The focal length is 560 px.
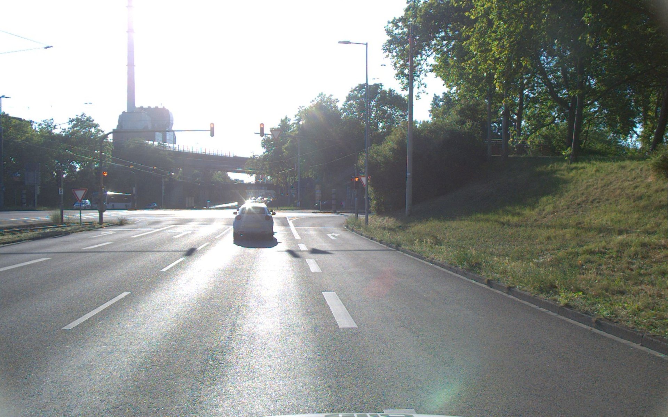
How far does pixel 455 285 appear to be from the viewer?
11.3 meters

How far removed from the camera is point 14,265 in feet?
44.4

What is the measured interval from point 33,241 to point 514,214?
18.6 m

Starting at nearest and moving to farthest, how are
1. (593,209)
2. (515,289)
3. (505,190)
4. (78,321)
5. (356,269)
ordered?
1. (78,321)
2. (515,289)
3. (356,269)
4. (593,209)
5. (505,190)

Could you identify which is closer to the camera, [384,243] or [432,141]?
[384,243]

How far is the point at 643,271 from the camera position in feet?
36.1

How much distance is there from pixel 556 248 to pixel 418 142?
25.0m

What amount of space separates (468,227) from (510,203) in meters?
4.47

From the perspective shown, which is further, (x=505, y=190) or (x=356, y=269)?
(x=505, y=190)

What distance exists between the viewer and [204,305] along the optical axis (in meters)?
8.57

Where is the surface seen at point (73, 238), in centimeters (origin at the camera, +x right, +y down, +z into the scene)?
(-1107, 133, 2337)

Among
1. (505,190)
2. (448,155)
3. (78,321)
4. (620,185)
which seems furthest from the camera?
(448,155)

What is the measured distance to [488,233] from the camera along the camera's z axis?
20.4m

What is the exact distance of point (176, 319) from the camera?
734 cm

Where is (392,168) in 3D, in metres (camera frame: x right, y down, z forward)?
(3.71, -2.43, 39.28)

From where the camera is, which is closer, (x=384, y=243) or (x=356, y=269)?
(x=356, y=269)

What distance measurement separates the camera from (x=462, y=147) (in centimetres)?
3810

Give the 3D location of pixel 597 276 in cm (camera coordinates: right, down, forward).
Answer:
(516, 136, 1124)

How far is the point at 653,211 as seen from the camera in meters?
16.4

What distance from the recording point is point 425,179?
125ft

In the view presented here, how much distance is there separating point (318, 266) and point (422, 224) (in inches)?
596

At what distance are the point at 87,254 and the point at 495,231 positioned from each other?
13.6 meters

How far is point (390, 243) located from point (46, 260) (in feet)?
39.0
